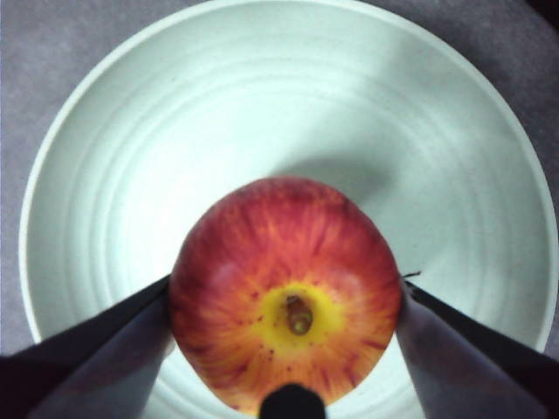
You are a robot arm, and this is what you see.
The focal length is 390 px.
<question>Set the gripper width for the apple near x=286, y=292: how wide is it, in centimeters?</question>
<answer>That'd be about 6 cm.</answer>
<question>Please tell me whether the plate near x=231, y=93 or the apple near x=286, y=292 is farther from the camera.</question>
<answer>The plate is farther.</answer>
